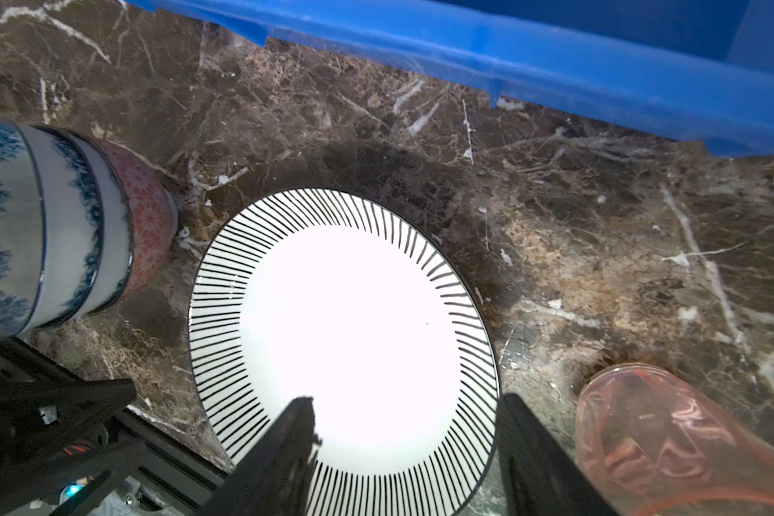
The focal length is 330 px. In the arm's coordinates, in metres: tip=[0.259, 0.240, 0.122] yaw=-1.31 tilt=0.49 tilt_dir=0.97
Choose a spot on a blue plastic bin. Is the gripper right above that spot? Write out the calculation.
Blue plastic bin: at (710, 38)
Where the gripper would land: (455, 310)
Offset right in the image: about 0.108 m
Offset up in the image: about 0.123 m
Image right, in the arm's axes = (cos(yaw), sin(yaw)) = (cos(-1.31), sin(-1.31)) = (0.258, -0.966)
Image up, in the arm's axes = (-sin(yaw), cos(yaw)) = (0.966, 0.258)
Move = offset right * image right + offset up * image up = 0.108 * (0.258, -0.966) + 0.123 * (0.966, 0.258) = (0.147, -0.073) m
Target = tip + move = (0.259, 0.240) + (0.147, -0.073) = (0.406, 0.167) m
Length of the move = sqrt(0.147^2 + (-0.073)^2) = 0.164 m
Lined up (within 0.02 m)? 0.164 >= 0.02, so no
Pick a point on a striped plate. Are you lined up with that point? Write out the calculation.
Striped plate: at (333, 311)
Where the gripper would land: (455, 310)
Offset right in the image: about -0.086 m
Offset up in the image: about -0.016 m
Image right, in the arm's axes = (cos(yaw), sin(yaw)) = (cos(-1.31), sin(-1.31)) = (0.258, -0.966)
Image up, in the arm's axes = (-sin(yaw), cos(yaw)) = (0.966, 0.258)
Move = offset right * image right + offset up * image up = -0.086 * (0.258, -0.966) + (-0.016) * (0.966, 0.258) = (-0.038, 0.079) m
Target = tip + move = (0.259, 0.240) + (-0.038, 0.079) = (0.221, 0.319) m
Length of the move = sqrt((-0.038)^2 + 0.079^2) = 0.088 m
Lined up (within 0.02 m)? 0.088 >= 0.02, so no
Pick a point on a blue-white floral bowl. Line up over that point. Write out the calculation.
Blue-white floral bowl: at (33, 209)
Where the gripper would land: (455, 310)
Offset right in the image: about -0.198 m
Offset up in the image: about 0.051 m
Image right, in the arm's axes = (cos(yaw), sin(yaw)) = (cos(-1.31), sin(-1.31)) = (0.258, -0.966)
Image up, in the arm's axes = (-sin(yaw), cos(yaw)) = (0.966, 0.258)
Move = offset right * image right + offset up * image up = -0.198 * (0.258, -0.966) + 0.051 * (0.966, 0.258) = (-0.002, 0.204) m
Target = tip + move = (0.259, 0.240) + (-0.002, 0.204) = (0.257, 0.444) m
Length of the move = sqrt((-0.002)^2 + 0.204^2) = 0.204 m
Lined up before the move (within 0.02 m)? 0.204 >= 0.02, so no
